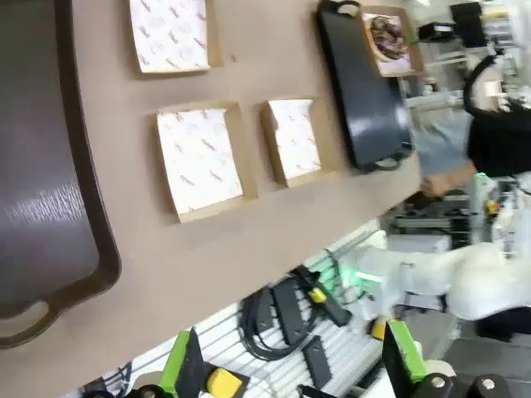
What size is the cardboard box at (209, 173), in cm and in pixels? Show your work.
True size ≈ 15.0 cm
Endpoints: (195, 104), (218, 212)
Size in pixels = √((218 − 195)² + (212 − 104)²) = 110 px
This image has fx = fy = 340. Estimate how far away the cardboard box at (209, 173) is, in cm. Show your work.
Depth = focal length × true size ÷ size in pixels = 340 × 15.0 ÷ 110 = 46.4 cm
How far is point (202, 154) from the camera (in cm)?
44.8
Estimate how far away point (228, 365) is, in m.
0.644
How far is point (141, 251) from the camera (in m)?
0.386
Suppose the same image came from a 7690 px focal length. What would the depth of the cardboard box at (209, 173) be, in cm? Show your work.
Depth = focal length × true size ÷ size in pixels = 7690 × 15.0 ÷ 110 = 1048.6 cm
